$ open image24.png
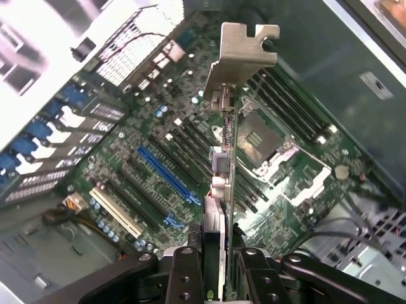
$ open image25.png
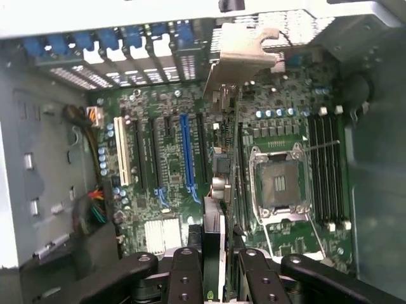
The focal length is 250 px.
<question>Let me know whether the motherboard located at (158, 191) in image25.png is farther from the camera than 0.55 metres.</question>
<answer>No.</answer>
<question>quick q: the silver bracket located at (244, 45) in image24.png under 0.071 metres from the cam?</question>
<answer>No.</answer>
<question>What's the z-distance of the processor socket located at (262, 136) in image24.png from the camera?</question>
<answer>0.330 metres.</answer>
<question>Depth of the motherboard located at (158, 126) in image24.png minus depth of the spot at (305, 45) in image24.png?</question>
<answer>0.074 metres.</answer>
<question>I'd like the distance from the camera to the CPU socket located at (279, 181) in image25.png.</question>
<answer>0.326 metres.</answer>
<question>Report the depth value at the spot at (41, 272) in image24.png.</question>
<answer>0.225 metres.</answer>
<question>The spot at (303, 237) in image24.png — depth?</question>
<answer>0.336 metres.</answer>
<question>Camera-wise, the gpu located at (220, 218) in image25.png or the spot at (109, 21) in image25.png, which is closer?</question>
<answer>The gpu located at (220, 218) in image25.png.</answer>
